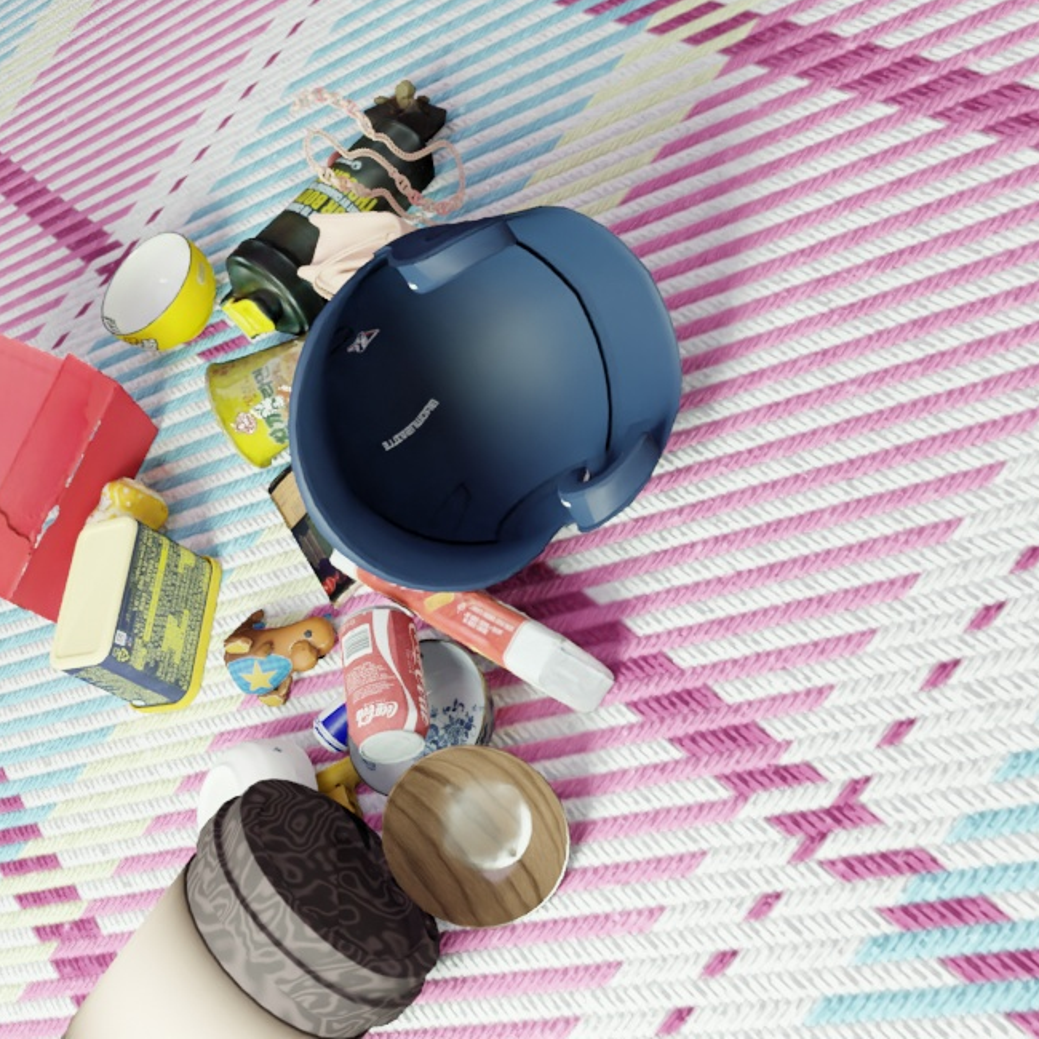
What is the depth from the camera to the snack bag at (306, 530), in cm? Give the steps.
Opposite edges: (276, 476), (342, 594)
Actual span across the line of sight: about 10.9 cm
Span in pixels = sqrt((342 - 276)^2 + (594 - 476)^2) = 135 px
Focal length: about 1470 px
Depth = focal length * actual span / span in pixels = 1470 * 10.9 / 135 = 118.7 cm
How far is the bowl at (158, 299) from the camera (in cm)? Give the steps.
Opposite edges: (166, 232), (166, 352)
Actual span across the line of sight: about 11.6 cm
Span in pixels = 352 - 232 = 120 px
Depth = focal length * actual span / span in pixels = 1470 * 11.6 / 120 = 142.1 cm
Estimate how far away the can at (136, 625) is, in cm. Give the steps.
Opposite edges: (157, 530), (115, 696)
Actual span across the line of sight: about 14.1 cm
Span in pixels = sqrt((157 - 115)^2 + (696 - 530)^2) = 171 px
Depth = focal length * actual span / span in pixels = 1470 * 14.1 / 171 = 121.2 cm
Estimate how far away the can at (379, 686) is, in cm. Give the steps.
Opposite edges: (380, 605), (398, 768)
Actual span across the line of sight: about 11.0 cm
Span in pixels = sqrt((398 - 380)^2 + (768 - 605)^2) = 164 px
Depth = focal length * actual span / span in pixels = 1470 * 11.0 / 164 = 98.6 cm
